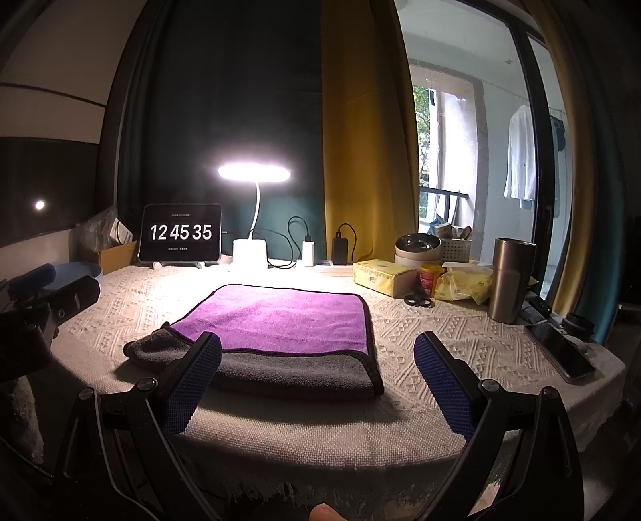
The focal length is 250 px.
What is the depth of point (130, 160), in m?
0.586
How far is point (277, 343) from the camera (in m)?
0.311
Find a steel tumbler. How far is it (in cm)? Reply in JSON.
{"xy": [513, 255], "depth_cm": 32.8}
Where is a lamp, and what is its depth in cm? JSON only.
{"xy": [250, 252], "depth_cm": 63.8}
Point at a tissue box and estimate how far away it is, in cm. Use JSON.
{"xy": [386, 277], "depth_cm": 49.7}
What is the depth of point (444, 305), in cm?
44.7
